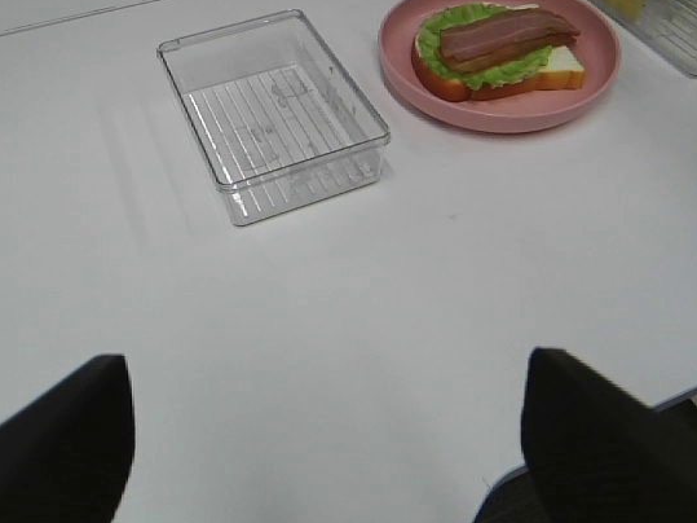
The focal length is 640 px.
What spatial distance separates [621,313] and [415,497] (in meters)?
0.183

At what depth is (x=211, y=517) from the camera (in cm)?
34.4

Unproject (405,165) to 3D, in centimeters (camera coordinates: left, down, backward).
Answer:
(-4.6, -7.8, -51.1)

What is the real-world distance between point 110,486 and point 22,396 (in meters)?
0.321

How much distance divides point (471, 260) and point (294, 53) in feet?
0.894

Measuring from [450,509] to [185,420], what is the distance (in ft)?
0.513

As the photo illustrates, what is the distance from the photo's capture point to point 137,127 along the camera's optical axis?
0.539 meters

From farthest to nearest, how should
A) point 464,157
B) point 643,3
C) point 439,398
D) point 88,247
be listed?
point 643,3
point 464,157
point 88,247
point 439,398

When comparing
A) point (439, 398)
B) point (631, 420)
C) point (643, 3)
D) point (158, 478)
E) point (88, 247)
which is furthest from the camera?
point (643, 3)

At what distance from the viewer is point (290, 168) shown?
1.453ft

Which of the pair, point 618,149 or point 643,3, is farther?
point 643,3

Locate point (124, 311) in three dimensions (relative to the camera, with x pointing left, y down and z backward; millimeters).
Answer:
(149, 33, -424)

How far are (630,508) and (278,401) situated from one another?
0.312 m

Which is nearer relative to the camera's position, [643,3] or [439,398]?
[439,398]

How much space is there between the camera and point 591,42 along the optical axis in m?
0.574

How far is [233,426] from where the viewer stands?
0.375 metres

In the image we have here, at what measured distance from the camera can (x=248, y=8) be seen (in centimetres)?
65.3

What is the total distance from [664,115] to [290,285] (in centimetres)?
35.2

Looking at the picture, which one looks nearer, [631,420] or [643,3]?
[631,420]

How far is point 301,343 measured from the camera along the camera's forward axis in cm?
40.9

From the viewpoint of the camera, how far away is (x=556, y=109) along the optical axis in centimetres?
54.1

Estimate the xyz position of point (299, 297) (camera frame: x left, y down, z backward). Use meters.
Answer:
(0.033, 0.024, -0.432)

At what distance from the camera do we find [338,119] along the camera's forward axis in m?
0.543
